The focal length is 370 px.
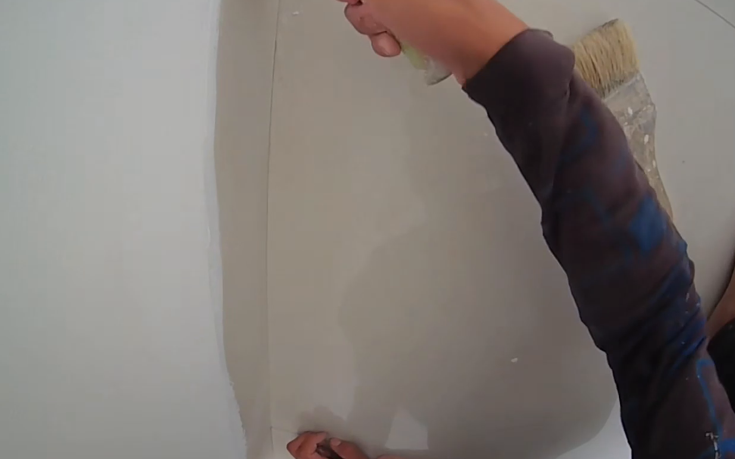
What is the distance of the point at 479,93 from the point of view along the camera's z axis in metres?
0.181

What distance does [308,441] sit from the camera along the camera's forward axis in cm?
40.8

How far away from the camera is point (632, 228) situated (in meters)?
0.163

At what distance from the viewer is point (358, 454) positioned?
41.9 centimetres

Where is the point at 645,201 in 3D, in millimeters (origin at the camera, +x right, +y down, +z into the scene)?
(156, -16, 161)

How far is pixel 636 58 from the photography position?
207 millimetres

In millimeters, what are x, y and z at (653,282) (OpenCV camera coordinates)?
(169, 30, 164)

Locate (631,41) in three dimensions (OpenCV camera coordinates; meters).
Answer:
(0.209, -0.144, 0.202)

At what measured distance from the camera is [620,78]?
0.213 m

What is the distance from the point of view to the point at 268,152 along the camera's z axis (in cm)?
29.9

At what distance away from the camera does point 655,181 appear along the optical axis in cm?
24.1

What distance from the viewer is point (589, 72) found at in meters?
0.215
